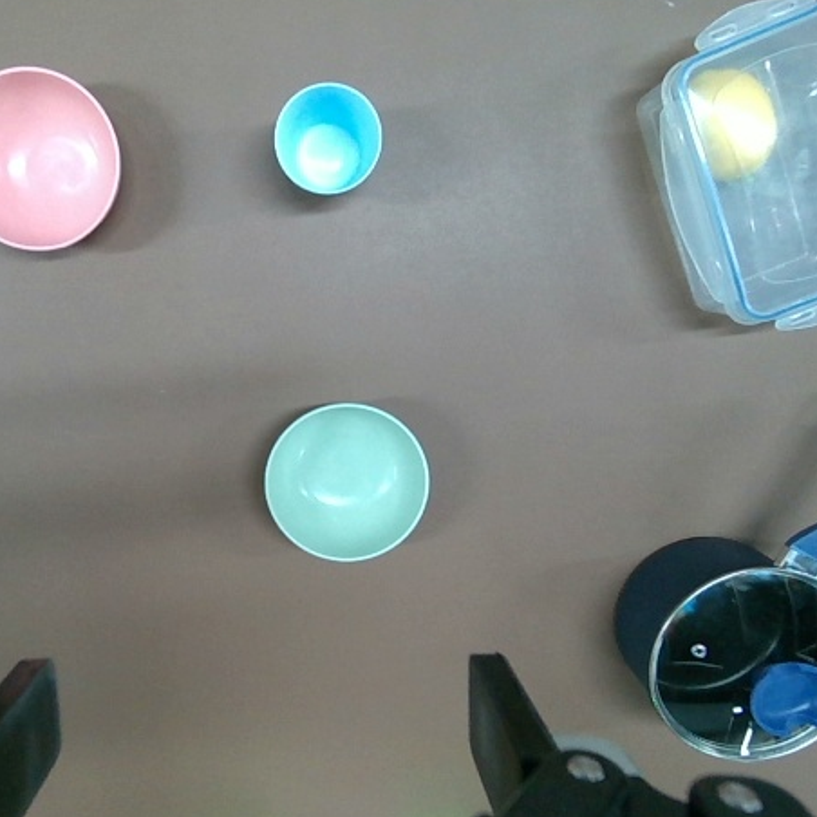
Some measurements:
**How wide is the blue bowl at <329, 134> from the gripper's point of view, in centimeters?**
8.1 centimeters.

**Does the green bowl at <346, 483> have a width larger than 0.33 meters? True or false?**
False.

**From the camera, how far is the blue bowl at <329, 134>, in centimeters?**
56.1 centimeters.

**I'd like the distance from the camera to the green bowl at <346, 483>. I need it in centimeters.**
62.7 centimeters.

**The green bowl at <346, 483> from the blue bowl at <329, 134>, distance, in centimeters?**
29.5 centimeters.

